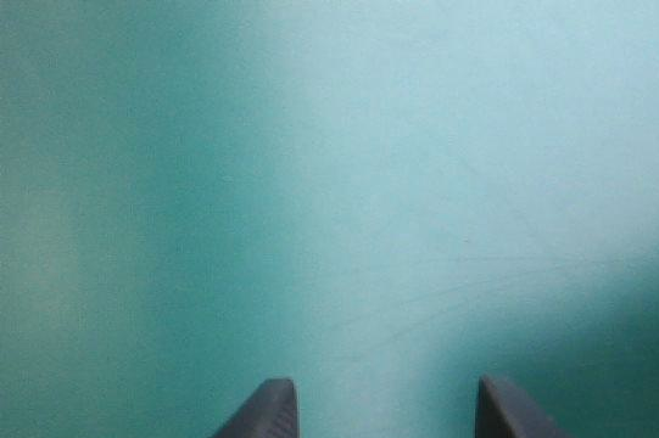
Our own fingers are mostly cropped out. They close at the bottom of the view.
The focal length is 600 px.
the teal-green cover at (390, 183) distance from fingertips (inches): 9.8
